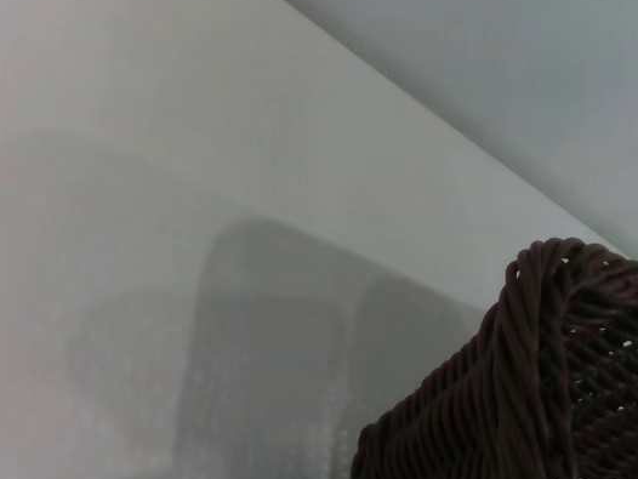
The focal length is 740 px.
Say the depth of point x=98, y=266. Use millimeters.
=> Around 230 mm.
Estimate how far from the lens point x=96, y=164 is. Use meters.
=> Around 0.243 m.
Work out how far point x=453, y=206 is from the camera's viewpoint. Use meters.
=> Around 0.389 m.
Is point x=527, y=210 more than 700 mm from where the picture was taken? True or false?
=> False.
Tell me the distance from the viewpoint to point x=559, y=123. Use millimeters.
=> Around 422 mm.
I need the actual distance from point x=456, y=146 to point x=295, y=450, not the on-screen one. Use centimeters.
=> Around 21.8 cm.
